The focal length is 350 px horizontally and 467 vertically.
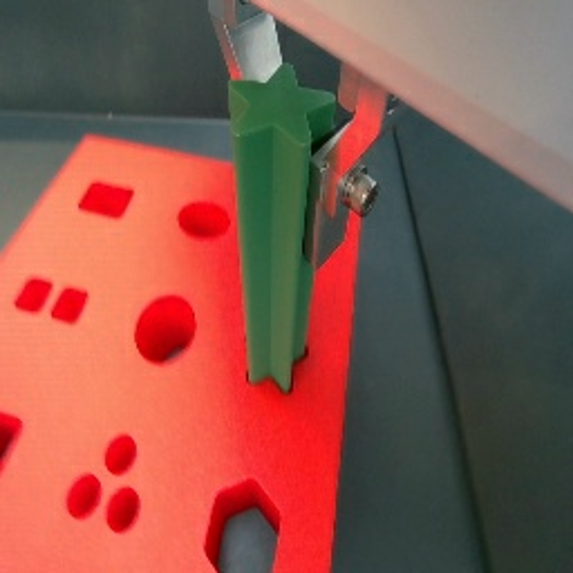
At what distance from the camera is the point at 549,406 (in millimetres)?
192

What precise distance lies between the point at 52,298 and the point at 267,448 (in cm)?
15.0

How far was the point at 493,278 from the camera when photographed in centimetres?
24.0

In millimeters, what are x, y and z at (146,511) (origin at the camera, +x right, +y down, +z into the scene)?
(-62, 79, 162)

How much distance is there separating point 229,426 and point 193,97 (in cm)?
28.2

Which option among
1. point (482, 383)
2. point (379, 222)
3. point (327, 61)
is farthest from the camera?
point (327, 61)

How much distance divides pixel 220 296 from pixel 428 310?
166 millimetres

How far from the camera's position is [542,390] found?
0.644 feet

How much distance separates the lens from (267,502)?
177mm

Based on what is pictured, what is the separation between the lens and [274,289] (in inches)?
6.10

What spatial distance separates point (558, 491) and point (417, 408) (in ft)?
0.26

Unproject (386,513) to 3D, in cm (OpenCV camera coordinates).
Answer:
(6.4, 10.3, 20.9)

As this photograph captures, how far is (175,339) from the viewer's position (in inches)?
9.48

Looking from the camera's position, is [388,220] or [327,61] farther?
[327,61]

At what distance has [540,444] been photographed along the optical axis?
0.19 metres

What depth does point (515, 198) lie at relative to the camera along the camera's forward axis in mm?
245

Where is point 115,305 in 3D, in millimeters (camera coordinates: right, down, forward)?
(-101, 9, 213)

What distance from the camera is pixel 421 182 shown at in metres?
0.32

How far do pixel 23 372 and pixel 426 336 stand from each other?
0.26 metres

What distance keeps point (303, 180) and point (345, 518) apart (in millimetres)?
161

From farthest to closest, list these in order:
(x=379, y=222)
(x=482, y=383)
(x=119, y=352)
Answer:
(x=379, y=222)
(x=482, y=383)
(x=119, y=352)

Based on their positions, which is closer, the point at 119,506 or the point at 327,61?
the point at 119,506

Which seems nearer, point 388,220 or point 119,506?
point 119,506
